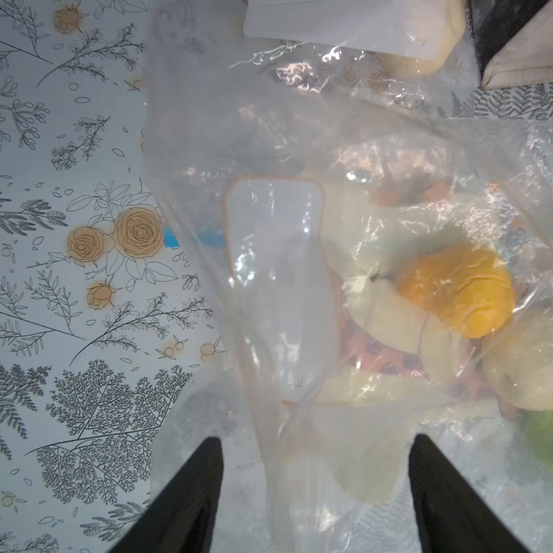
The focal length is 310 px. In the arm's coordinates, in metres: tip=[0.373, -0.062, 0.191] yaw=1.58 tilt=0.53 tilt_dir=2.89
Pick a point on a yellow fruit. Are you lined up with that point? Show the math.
Yellow fruit: at (455, 283)
Where the gripper would land: (281, 346)
Offset right in the picture ≈ 0.129 m
Offset up in the picture ≈ 0.050 m
Picture right, in the arm's axes = (cos(yaw), sin(yaw)) = (cos(1.58), sin(1.58)) = (-0.009, 1.000)
Picture up, in the arm's axes = (-sin(yaw), cos(yaw)) = (-1.000, -0.009)
Move = offset right * picture right + offset up * picture up = 0.129 * (-0.009, 1.000) + 0.050 * (-1.000, -0.009) = (-0.051, 0.129) m
New position = tip + move = (0.373, -0.062) + (-0.051, 0.129) = (0.322, 0.067) m
Length of the move = sqrt((-0.051)^2 + 0.129^2) = 0.139 m
Lined up (within 0.02 m)? 0.139 >= 0.02, so no
